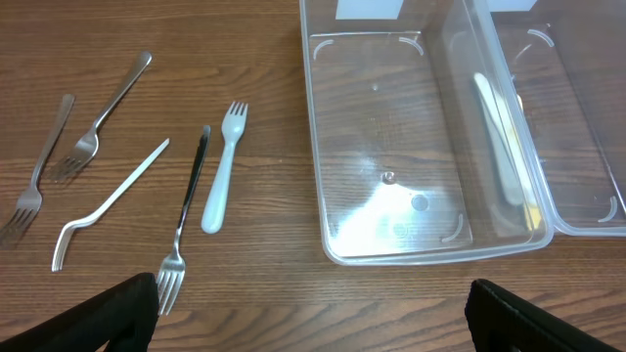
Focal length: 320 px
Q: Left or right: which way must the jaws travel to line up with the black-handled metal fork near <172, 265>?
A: left
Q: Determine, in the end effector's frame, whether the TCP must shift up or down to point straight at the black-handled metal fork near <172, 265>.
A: down
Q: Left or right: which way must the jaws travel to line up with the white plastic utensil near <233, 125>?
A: left
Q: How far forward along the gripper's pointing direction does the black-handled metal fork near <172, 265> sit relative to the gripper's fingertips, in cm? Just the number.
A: 17.3
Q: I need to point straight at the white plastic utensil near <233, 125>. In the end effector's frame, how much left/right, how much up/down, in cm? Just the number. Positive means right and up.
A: [-9.2, -3.5]
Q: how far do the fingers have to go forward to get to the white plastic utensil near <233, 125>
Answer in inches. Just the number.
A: 11.1
